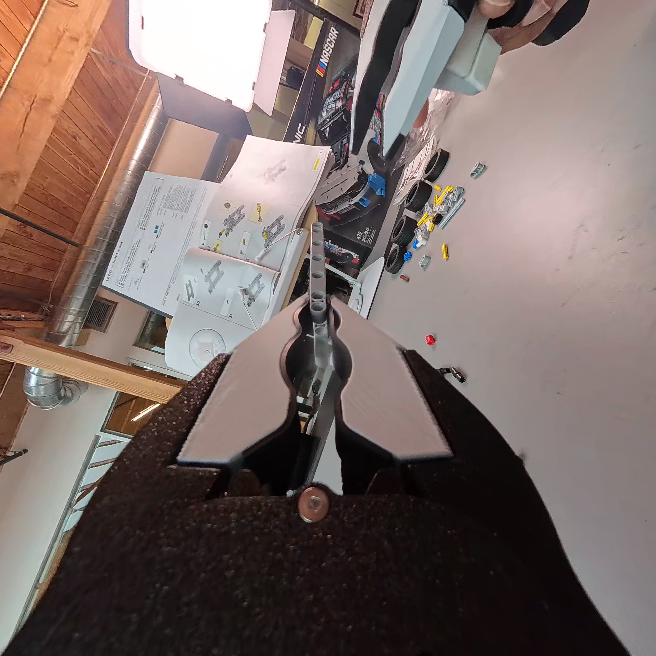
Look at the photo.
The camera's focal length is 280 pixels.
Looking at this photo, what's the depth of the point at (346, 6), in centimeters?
329 cm

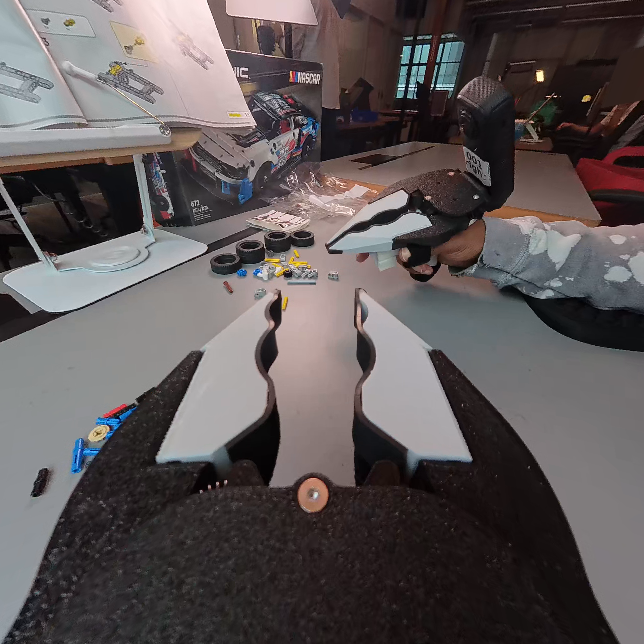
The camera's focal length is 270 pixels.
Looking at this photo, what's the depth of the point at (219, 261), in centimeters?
41 cm

